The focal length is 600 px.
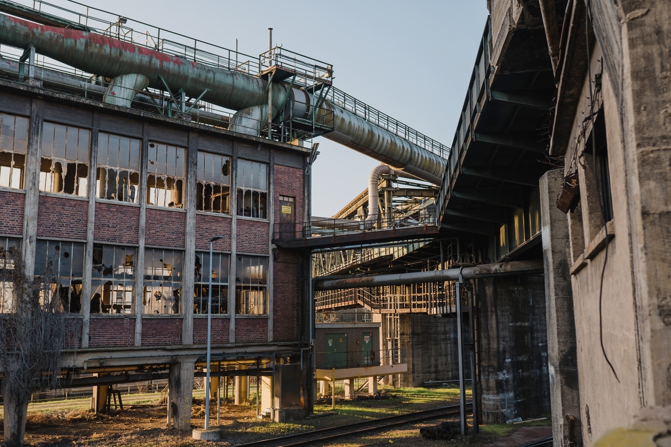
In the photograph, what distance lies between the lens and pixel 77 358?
18.7 m

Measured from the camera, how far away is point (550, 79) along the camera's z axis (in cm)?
1016

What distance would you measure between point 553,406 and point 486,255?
1201 cm

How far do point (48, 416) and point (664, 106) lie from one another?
24.0 meters

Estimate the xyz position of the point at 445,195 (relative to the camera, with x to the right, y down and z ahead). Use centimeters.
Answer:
(362, -94, 1972)

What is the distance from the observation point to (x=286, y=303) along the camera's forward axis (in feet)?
79.4

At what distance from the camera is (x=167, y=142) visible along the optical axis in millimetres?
21750

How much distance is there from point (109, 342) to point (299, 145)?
11.4 m

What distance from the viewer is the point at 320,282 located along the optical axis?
2572cm

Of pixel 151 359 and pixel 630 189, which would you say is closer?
pixel 630 189

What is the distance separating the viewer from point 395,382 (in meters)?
35.2

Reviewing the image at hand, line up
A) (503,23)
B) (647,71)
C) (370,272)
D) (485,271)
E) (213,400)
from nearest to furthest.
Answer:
(647,71) → (503,23) → (485,271) → (213,400) → (370,272)

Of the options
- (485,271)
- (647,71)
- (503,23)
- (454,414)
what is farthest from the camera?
(454,414)

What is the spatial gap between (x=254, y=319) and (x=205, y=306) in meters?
2.10

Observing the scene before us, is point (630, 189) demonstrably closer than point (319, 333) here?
Yes

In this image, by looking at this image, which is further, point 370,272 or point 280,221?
point 370,272

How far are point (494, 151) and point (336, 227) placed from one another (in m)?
16.7

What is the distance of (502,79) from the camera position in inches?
403

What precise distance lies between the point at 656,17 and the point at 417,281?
20.3 m

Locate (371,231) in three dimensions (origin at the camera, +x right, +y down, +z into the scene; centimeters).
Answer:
(143, 31, 2383)

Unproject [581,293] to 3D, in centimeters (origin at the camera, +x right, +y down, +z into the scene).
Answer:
(352, 101, 857)

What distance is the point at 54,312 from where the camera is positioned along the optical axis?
18.2m

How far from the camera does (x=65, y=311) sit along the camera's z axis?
18.6 meters
